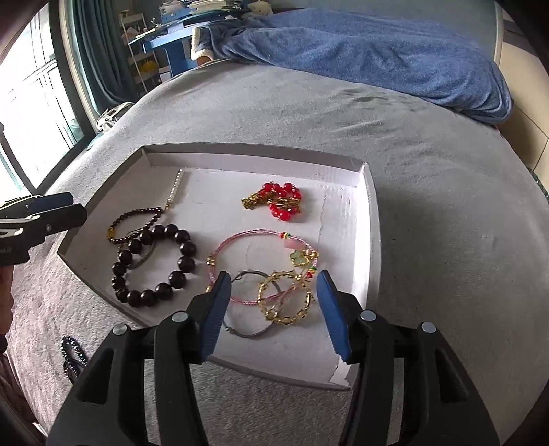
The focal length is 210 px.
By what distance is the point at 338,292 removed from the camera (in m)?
0.094

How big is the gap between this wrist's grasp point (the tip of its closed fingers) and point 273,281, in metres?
0.023

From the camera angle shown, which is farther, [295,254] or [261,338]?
[295,254]

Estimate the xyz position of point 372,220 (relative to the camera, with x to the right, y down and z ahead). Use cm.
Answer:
(7.5, -0.4, 14.6)

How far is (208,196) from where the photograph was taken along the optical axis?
0.704ft

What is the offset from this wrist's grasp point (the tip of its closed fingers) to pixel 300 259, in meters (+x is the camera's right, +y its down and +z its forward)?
(0.021, -0.011, 0.030)

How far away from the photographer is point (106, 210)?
20.4 centimetres

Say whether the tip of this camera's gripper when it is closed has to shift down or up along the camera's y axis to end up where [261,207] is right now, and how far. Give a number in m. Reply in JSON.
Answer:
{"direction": "up", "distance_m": 0.053}

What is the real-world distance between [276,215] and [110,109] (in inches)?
75.14

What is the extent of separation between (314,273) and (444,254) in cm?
13.9

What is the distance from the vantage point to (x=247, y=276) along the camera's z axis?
15.8cm

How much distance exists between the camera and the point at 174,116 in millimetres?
383

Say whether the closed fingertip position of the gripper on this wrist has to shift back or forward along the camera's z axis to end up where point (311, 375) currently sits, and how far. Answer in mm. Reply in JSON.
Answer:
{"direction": "back", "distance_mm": 18}

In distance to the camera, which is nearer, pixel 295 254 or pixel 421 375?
pixel 421 375

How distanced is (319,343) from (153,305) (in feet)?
0.422

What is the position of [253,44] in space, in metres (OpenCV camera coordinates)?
(-0.077, -0.734, 0.618)

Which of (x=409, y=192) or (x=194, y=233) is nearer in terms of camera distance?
(x=194, y=233)

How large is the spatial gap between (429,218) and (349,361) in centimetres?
19.8

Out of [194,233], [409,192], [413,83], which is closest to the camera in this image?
[194,233]

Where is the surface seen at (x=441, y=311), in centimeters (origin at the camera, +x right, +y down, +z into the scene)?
(14.3, 7.2, 12.4)

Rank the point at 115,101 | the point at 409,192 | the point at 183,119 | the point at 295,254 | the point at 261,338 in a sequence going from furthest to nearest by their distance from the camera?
1. the point at 115,101
2. the point at 183,119
3. the point at 409,192
4. the point at 295,254
5. the point at 261,338

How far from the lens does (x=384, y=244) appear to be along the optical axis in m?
0.170

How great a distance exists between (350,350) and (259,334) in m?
0.083

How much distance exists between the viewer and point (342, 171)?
0.197m

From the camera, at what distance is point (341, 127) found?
307mm

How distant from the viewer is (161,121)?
37.3 centimetres

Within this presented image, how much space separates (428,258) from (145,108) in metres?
0.646
